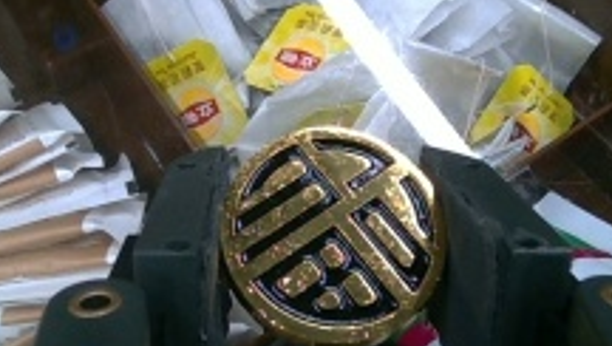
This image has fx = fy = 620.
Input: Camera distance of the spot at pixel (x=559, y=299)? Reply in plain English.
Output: The spot at pixel (x=559, y=299) sits about 7.5 cm away.
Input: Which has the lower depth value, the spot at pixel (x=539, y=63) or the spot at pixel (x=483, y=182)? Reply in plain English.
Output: It looks like the spot at pixel (x=483, y=182) is nearer.
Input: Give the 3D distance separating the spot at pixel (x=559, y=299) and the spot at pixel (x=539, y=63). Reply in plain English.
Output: Roughly 13.4 cm in a straight line.
